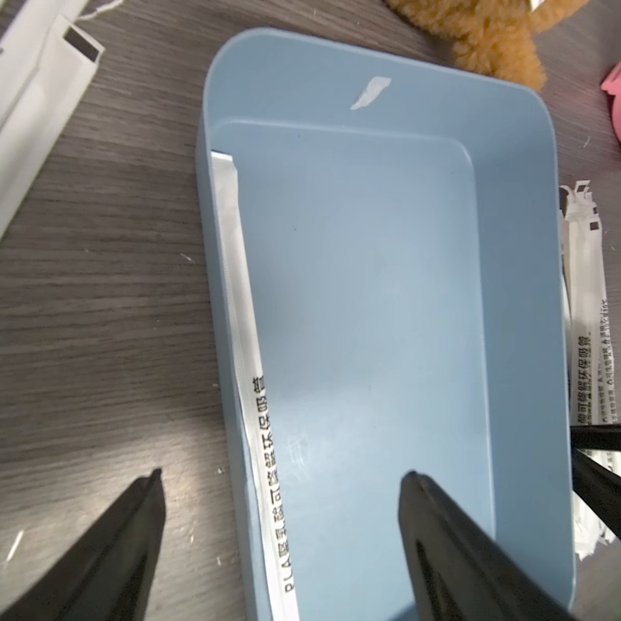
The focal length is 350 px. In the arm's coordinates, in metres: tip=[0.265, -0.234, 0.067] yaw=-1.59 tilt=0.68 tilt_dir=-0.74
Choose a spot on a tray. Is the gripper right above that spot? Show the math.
Tray: at (362, 297)
Spot straight below the gripper: (213, 437)
Gap right in the image ≈ 0.070 m
Gap up in the image ≈ 0.054 m
Image right, in the arm's axes = (cos(yaw), sin(yaw)) = (cos(-1.59), sin(-1.59)) = (-0.019, -1.000)
Image up, in the arm's axes = (-sin(yaw), cos(yaw)) = (1.000, -0.019)
Move = gap right × image right + gap up × image up = 0.070 × (-0.019, -1.000) + 0.054 × (1.000, -0.019) = (0.053, -0.071) m
Target = tip + move = (0.265, -0.234) + (0.053, -0.071) = (0.318, -0.305) m
Distance to move = √(0.053² + (-0.071)²) = 0.089 m
Lined up (within 0.02 m)? 0.089 ≥ 0.02, so no
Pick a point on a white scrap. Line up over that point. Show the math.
White scrap: at (369, 91)
Spot straight below the gripper: (213, 437)
Gap right in the image ≈ 0.055 m
Gap up in the image ≈ 0.132 m
Image right, in the arm's axes = (cos(yaw), sin(yaw)) = (cos(-1.59), sin(-1.59)) = (-0.019, -1.000)
Image up, in the arm's axes = (-sin(yaw), cos(yaw)) = (1.000, -0.019)
Move = gap right × image right + gap up × image up = 0.055 × (-0.019, -1.000) + 0.132 × (1.000, -0.019) = (0.131, -0.058) m
Target = tip + move = (0.265, -0.234) + (0.131, -0.058) = (0.396, -0.292) m
Distance to move = √(0.131² + (-0.058)²) = 0.143 m
Lined up to begin with (within 0.02 m)? 0.143 ≥ 0.02, so no
